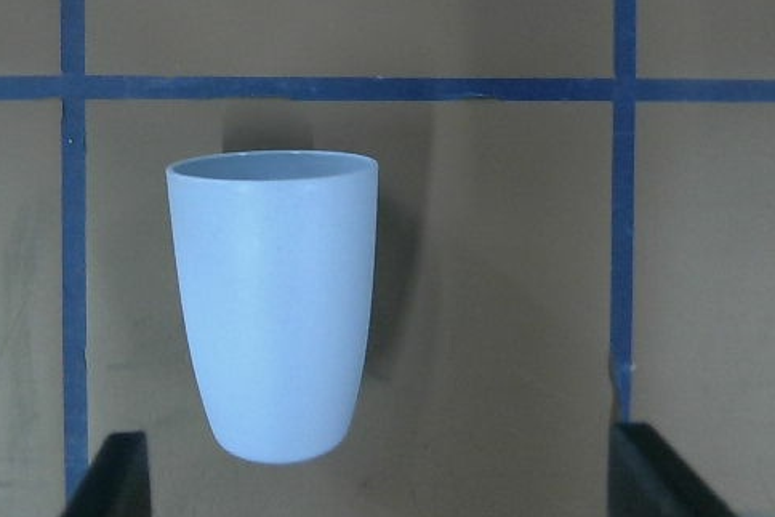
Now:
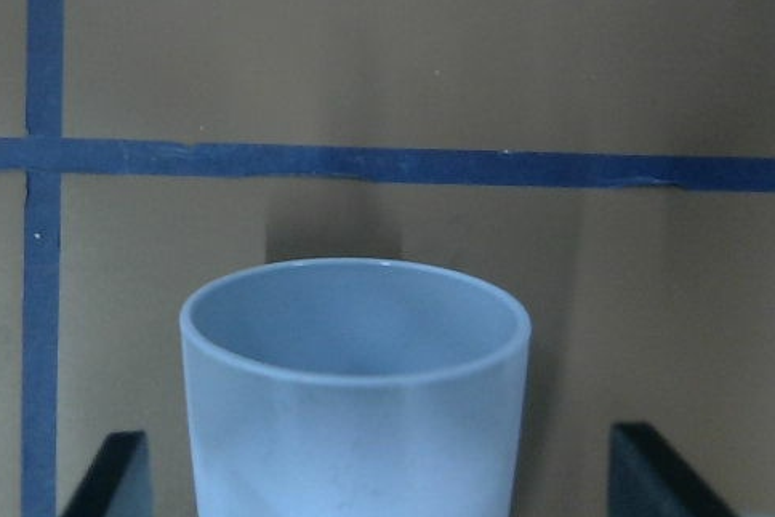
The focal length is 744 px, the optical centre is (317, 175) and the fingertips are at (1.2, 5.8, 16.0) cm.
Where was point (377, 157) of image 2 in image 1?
[294, 83]
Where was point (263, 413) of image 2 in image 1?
[215, 209]
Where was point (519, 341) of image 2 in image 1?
[370, 171]
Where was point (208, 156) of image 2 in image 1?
[183, 85]
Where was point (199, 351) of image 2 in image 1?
[177, 180]
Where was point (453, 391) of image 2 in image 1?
[327, 196]
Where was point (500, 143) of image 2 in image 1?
[375, 71]
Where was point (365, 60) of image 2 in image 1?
[285, 18]
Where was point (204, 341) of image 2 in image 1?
[180, 175]
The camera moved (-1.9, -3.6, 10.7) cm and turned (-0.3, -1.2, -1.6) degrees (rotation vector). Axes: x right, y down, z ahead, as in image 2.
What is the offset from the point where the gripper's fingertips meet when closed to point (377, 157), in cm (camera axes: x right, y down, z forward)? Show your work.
In image 1: (294, 83)
Lens distortion: small
With the camera's turn undone = (294, 83) rotated by (0.3, 1.2, 1.6) degrees = (312, 79)
Parallax in y = 79 − 157 = -78 px
Pixels from centre = 79 − 175 = -96 px
Depth = (focal length × move down − pixels from centre × move ahead) / parallax = (744 × (-3.6) − (-96) × 10.7) / (-78) = (-2678.4 − (-1027.2)) / (-78) = -1651.2 / (-78) = 21.2 cm
Right of the camera = (x − centre x) × depth / focal length = (377 − 317) × 21.2 / 744 = 1.7 cm
Down from the camera = (y − centre y) × depth / focal length = (157 − 175) × 21.2 / 744 = -0.5 cm
Offset = (right, down, depth) − fingertips = (1.7, -0.5, 21.2) − (1.2, 5.8, 16.0) = (0.5, -6.3, 5.2) cm
Is that point where the fingertips would close? no
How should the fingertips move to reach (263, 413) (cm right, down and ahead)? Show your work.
In image 1: (215, 209)
Lens distortion: small
With the camera's turn undone = (215, 209) rotated by (0.3, 1.2, 1.6) degrees = (230, 202)
Parallax in y = 202 − 413 = -211 px
Pixels from centre = 202 − 175 = 27 px
Depth = (focal length × move down − pixels from centre × move ahead) / parallax = (744 × (-3.6) − 27 × 10.7) / (-211) = (-2678.4 − 288.9) / (-211) = -2967.3 / (-211) = 14.1 cm
Right of the camera = (x − centre x) × depth / focal length = (263 − 317) × 14.1 / 744 = -1.0 cm
Down from the camera = (y − centre y) × depth / focal length = (413 − 175) × 14.1 / 744 = 4.5 cm
Offset = (right, down, depth) − fingertips = (-1.0, 4.5, 14.1) − (1.2, 5.8, 16.0) = (-2.2, -1.3, -1.9) cm
Is that point where the fingertips would close? maybe
